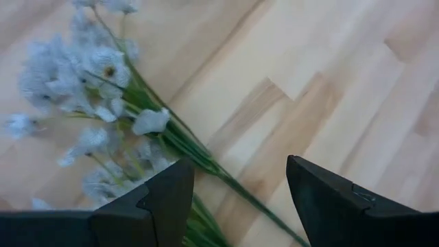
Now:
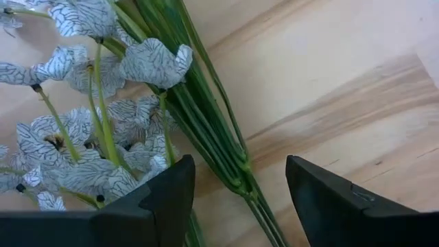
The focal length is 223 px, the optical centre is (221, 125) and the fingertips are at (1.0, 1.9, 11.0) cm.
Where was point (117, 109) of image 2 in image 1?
[129, 155]
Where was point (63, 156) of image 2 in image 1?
[111, 188]
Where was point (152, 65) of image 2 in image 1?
[151, 121]
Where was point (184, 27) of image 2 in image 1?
[154, 99]
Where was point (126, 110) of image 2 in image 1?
[134, 151]
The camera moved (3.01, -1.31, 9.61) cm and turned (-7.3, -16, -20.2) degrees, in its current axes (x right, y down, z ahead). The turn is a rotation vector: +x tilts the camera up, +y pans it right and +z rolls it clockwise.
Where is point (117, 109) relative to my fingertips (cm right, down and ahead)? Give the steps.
In image 1: (129, 155)
Lens distortion: small
Without the rotation = (129, 155) rotated by (7.3, 16, 20.2) degrees = (195, 105)
Parallax in x = 195 - 117 = 78 px
Pixels from centre = 195 - 221 = -26 px
Depth = (focal length * move right - pixels from centre * move ahead) / parallax = (223 * 3.01 - (-26) * 9.61) / 78 = (671.23 - (-249.86)) / 78 = 921.09 / 78 = 11.8 cm
Right of the camera = (x - centre x) * depth / focal length = (117 - 221) * 11.8 / 223 = -5.5 cm
Down from the camera = (y - centre y) * depth / focal length = (109 - 125) * 11.8 / 223 = -0.8 cm
From the fingertips = (right, down, depth) - fingertips = (-5.5, -0.8, 11.8) - (1.0, 1.9, 11.0) = (-6.5, -2.7, 0.8) cm
Is that point where the fingertips would close? no
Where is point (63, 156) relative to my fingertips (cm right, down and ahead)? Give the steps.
In image 1: (111, 188)
Lens distortion: small
Without the rotation = (111, 188) rotated by (7.3, 16, 20.2) degrees = (173, 127)
Parallax in x = 173 - 63 = 110 px
Pixels from centre = 173 - 221 = -48 px
Depth = (focal length * move right - pixels from centre * move ahead) / parallax = (223 * 3.01 - (-48) * 9.61) / 110 = (671.23 - (-461.28)) / 110 = 1132.51 / 110 = 10.3 cm
Right of the camera = (x - centre x) * depth / focal length = (63 - 221) * 10.3 / 223 = -7.3 cm
Down from the camera = (y - centre y) * depth / focal length = (156 - 125) * 10.3 / 223 = 1.4 cm
From the fingertips = (right, down, depth) - fingertips = (-7.3, 1.4, 10.3) - (1.0, 1.9, 11.0) = (-8.3, -0.5, -0.7) cm
Is that point where the fingertips would close? no
